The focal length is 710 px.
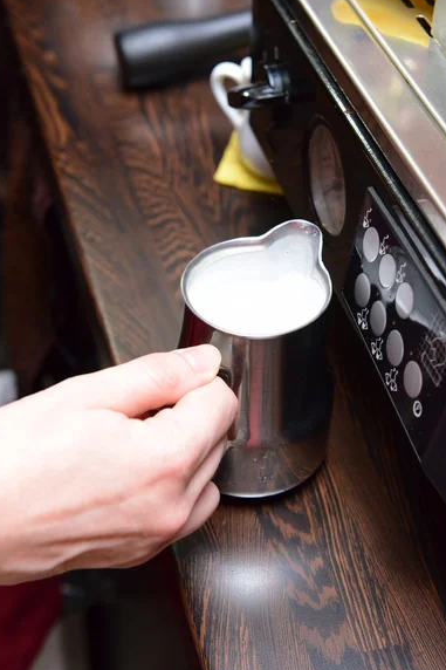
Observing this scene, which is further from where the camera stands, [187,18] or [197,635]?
[187,18]

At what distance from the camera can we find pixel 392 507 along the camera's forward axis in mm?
566

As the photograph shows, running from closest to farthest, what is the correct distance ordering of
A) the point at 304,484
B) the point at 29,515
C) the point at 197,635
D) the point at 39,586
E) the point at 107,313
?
the point at 29,515, the point at 197,635, the point at 304,484, the point at 107,313, the point at 39,586

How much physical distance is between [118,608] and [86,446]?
82 centimetres

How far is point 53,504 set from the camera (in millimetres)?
410

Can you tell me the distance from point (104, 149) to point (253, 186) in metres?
0.20

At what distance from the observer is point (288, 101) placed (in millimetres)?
631

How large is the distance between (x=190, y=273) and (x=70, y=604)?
906 millimetres

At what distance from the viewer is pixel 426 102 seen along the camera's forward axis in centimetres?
50

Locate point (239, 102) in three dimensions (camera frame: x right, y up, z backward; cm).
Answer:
(2, 22, -66)

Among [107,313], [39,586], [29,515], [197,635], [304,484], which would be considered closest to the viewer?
[29,515]

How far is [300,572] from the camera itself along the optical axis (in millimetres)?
526

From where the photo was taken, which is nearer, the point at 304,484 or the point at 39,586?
the point at 304,484

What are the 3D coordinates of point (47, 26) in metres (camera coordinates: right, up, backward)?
(-0.26, 0.45, -1.04)

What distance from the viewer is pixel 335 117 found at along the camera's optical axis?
545 millimetres

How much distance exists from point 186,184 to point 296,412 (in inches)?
16.5

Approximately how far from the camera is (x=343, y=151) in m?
0.54

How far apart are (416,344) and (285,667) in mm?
234

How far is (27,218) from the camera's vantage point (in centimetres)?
113

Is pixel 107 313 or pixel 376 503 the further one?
pixel 107 313

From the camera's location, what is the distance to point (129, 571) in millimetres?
1083

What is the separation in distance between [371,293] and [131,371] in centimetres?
17

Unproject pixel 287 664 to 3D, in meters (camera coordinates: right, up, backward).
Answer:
(0.04, -0.22, -0.48)
